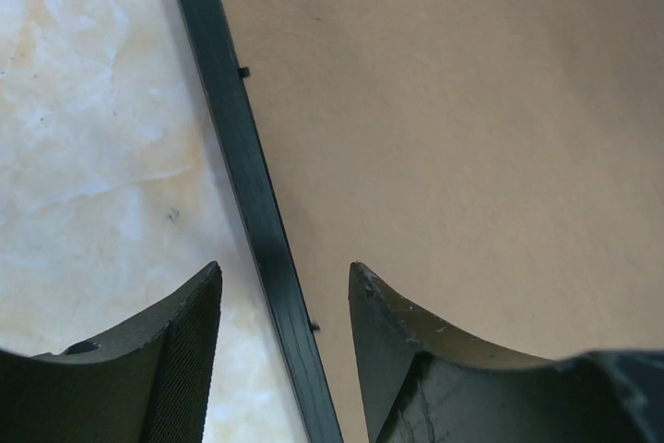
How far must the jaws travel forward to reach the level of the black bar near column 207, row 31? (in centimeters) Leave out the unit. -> 8.7
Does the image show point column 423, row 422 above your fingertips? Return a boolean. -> False
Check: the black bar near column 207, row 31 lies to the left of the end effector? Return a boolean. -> True
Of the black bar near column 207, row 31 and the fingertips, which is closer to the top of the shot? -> The black bar near column 207, row 31
